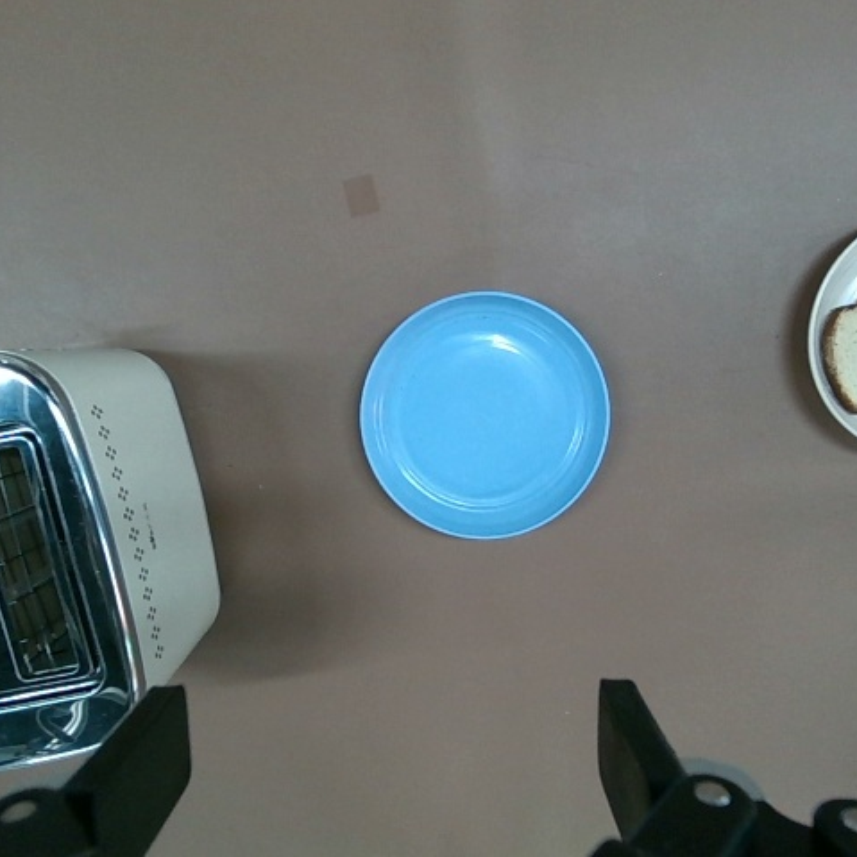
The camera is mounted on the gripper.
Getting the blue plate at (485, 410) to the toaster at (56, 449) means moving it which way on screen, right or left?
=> left
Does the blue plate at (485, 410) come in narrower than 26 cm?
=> yes
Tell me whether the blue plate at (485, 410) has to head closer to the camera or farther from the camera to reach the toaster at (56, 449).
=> closer
